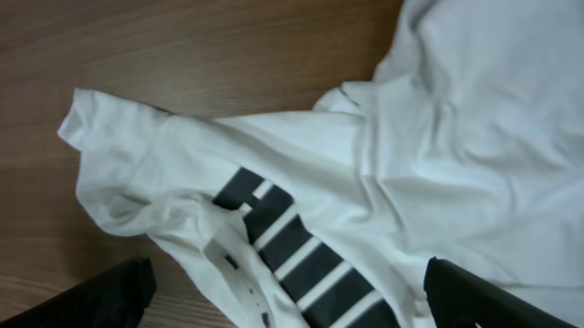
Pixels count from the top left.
how far from the cloth near <303, 205> are the gripper tips right now
Options: 13.6 centimeters | 62.8 centimeters | 29.2 centimeters
13.6 centimeters
